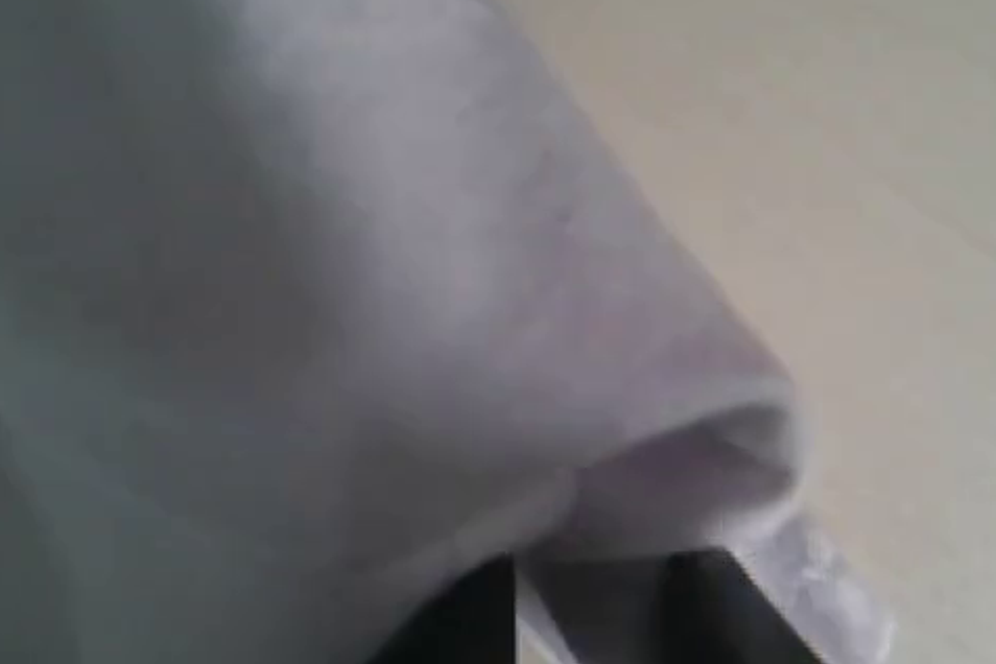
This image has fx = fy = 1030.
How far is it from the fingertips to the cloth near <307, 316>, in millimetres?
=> That's about 46 mm.
